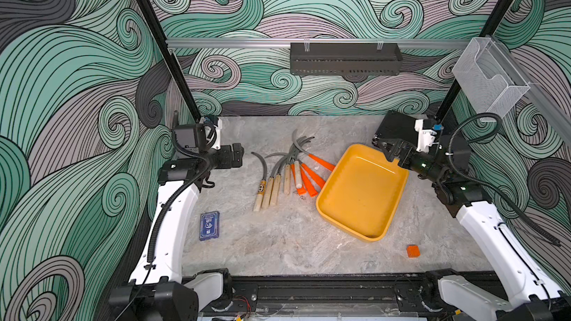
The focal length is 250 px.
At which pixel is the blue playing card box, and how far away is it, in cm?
(210, 221), 88.4 cm
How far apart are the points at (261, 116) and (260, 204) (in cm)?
48.5
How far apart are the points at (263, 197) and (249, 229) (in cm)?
11.9
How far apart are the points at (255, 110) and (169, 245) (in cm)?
87.4
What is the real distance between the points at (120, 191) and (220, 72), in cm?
58.1
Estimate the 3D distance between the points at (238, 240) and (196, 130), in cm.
45.9
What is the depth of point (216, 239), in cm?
86.2
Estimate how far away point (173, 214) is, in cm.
45.4
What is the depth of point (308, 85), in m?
1.149
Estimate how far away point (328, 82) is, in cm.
113.9
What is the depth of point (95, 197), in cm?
68.4
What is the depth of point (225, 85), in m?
1.152
